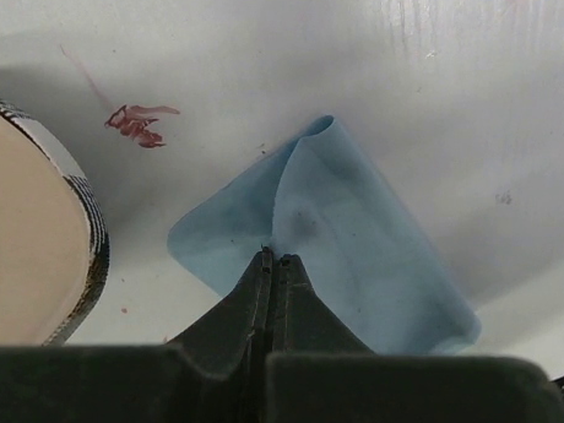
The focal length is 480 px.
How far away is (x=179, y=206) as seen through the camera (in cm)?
14.9

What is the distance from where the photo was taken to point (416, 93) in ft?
0.484

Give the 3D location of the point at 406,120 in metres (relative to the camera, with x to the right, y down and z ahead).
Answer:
(0.040, -0.029, 0.152)

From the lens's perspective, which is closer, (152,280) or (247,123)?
(247,123)

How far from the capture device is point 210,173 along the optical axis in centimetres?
14.5

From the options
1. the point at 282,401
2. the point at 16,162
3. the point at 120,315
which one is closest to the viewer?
the point at 282,401

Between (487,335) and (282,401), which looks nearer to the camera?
(282,401)

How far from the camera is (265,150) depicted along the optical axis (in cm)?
14.5

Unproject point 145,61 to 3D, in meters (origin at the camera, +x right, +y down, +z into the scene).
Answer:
(-0.034, -0.038, 0.122)

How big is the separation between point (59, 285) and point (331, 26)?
93mm

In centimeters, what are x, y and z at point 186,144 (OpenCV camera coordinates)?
(-2.7, -1.9, 13.8)

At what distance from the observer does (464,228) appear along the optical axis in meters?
0.189

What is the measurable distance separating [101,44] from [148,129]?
0.082 ft

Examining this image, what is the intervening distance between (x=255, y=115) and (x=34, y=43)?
57 mm

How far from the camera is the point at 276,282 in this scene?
115 millimetres

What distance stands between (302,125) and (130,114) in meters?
0.049

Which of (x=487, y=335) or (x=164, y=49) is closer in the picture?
(x=164, y=49)

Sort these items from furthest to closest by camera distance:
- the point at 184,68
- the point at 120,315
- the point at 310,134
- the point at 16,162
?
the point at 120,315
the point at 310,134
the point at 184,68
the point at 16,162

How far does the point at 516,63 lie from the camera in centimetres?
15.0

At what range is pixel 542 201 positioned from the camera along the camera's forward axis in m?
0.192

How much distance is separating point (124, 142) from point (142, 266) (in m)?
0.045

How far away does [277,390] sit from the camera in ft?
0.106

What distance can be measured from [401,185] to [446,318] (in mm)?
79
